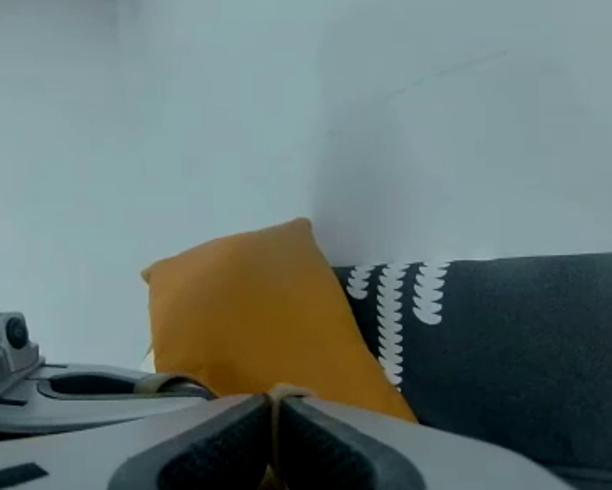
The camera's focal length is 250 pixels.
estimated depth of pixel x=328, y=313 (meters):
0.414
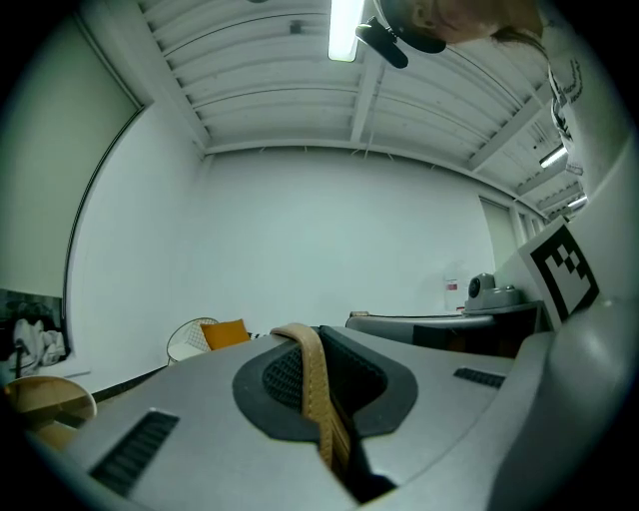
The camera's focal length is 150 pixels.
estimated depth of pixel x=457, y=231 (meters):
1.718
